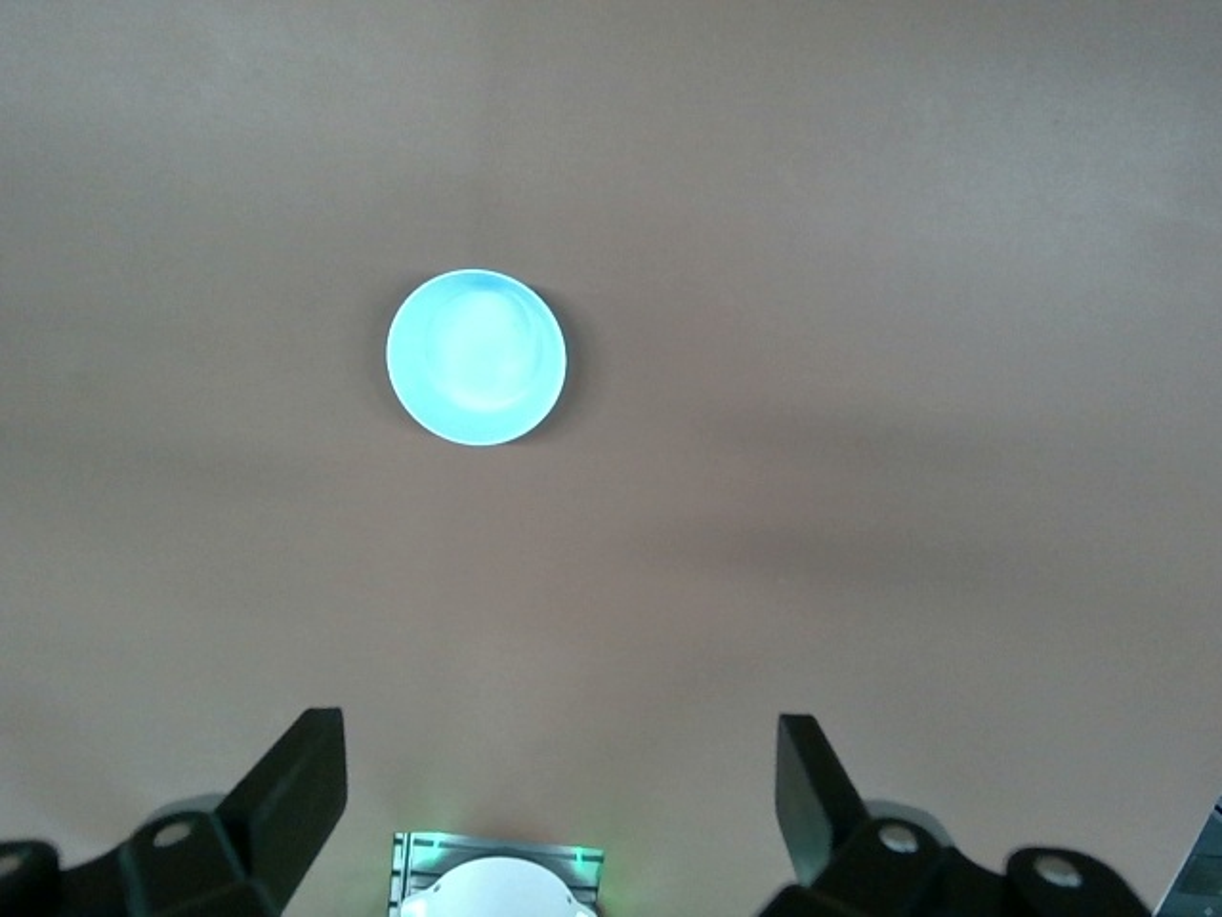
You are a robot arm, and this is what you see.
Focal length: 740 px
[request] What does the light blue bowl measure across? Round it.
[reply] 12 centimeters
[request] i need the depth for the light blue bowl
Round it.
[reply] 54 centimeters
